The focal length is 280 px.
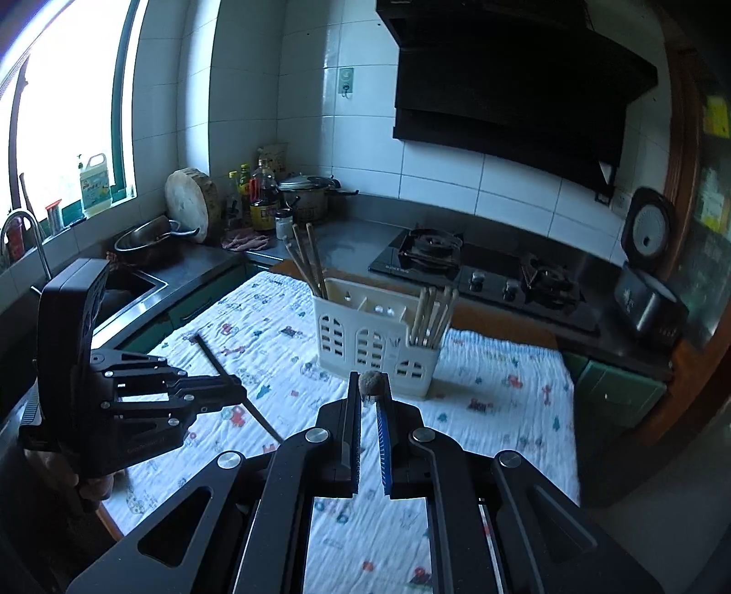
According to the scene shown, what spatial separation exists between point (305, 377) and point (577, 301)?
86.0 cm

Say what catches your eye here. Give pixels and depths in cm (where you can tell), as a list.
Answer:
- pot (306, 197): 106.4 cm
- round chopping board (190, 206): 83.1 cm
- white slotted utensil caddy (366, 338): 38.8 cm
- gas stove (480, 270)
- open rice cooker (649, 293)
- sink (133, 288): 69.1 cm

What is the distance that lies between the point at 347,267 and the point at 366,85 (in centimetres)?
82.3

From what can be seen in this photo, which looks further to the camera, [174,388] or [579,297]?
[579,297]

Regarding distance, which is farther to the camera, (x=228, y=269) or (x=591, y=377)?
(x=228, y=269)

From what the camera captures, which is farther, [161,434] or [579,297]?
[579,297]

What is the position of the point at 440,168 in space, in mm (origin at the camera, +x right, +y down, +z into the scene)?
(305, -574, 1000)

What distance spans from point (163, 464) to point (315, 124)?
1.342 meters

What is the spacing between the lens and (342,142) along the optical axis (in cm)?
108.5

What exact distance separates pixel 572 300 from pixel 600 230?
42.6 cm

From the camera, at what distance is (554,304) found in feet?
2.423

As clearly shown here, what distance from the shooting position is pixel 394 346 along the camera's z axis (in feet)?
1.237

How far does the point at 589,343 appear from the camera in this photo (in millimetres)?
590

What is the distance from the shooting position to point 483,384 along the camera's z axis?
45.1 centimetres

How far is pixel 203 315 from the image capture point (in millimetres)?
564

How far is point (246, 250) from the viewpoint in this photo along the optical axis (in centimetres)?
89.2

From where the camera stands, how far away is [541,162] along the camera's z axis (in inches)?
30.33

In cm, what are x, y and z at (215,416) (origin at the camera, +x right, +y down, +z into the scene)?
(-22.5, 15.8, 36.1)
